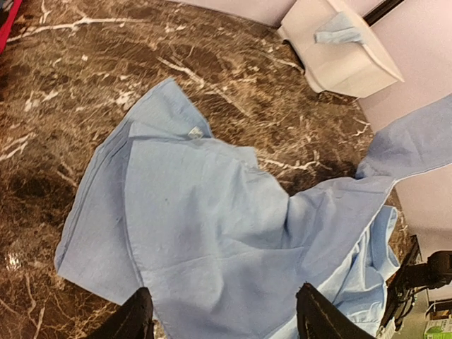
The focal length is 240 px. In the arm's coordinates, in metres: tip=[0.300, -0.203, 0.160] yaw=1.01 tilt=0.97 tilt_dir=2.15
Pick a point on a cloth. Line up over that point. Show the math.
Cloth: pixel (178, 215)
Spot straight below the gripper: (145, 283)
Error right in the image ≈ 0.024 m
Error up in the image ≈ 0.067 m
Image right, in the arm's axes = (cos(yaw), sin(yaw)) = (cos(1.01), sin(1.01)) = (0.532, 0.847)
Image up, in the arm's axes = (-sin(yaw), cos(yaw)) = (-0.847, 0.532)
Move = error right × image right + error up × image up = 0.024 × (0.532, 0.847) + 0.067 × (-0.847, 0.532) = (-0.044, 0.056) m
Target = tip + move = (0.300, -0.203) + (-0.044, 0.056) = (0.256, -0.147) m
Distance to move = √((-0.044)² + 0.056²) = 0.071 m
Lined up to begin with (within 0.02 m)? 0.071 ≥ 0.02, so no
